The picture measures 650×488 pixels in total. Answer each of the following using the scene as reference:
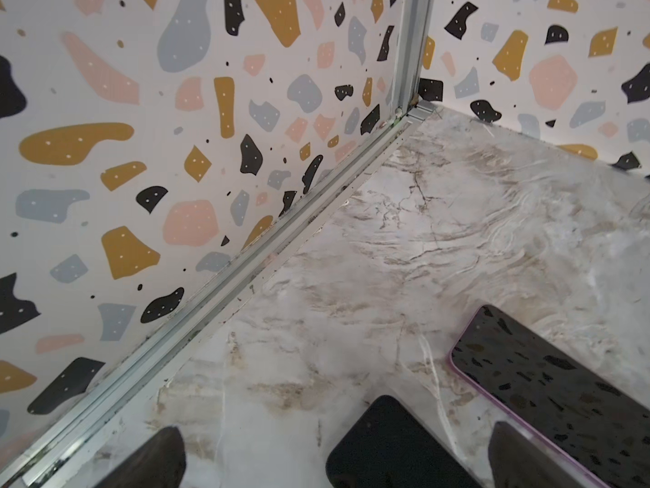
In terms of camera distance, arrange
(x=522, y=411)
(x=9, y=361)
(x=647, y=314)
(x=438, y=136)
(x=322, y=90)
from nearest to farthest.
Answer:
(x=522, y=411) → (x=9, y=361) → (x=647, y=314) → (x=322, y=90) → (x=438, y=136)

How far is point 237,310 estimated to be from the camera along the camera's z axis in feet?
0.950

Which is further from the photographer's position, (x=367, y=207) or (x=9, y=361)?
(x=367, y=207)

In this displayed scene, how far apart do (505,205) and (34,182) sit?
43.1 centimetres

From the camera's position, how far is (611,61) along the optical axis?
0.367 m

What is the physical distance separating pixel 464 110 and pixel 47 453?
63.5 cm

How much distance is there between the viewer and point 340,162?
48.3cm

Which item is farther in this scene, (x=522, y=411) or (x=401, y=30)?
(x=401, y=30)

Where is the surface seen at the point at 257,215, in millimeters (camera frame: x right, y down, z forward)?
(-85, -31, 397)

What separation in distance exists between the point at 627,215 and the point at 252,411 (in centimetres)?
44.5

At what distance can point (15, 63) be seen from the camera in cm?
18.8

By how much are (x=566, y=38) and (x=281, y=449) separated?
1.724 feet

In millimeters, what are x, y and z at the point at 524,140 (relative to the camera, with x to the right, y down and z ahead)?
(284, -137, 436)

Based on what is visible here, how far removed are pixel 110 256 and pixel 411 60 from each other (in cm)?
47.5

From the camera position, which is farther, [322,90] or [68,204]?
[322,90]

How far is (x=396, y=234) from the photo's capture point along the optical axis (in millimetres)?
337

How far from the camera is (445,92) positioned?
511 mm

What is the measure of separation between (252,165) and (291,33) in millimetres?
130

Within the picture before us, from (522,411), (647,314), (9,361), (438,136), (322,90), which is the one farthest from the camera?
(438,136)

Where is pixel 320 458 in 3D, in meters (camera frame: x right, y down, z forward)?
(-0.003, 0.145, 0.212)

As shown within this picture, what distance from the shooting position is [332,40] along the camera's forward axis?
1.230 feet

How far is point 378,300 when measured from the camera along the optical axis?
0.287 metres

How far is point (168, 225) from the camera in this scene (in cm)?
30.4
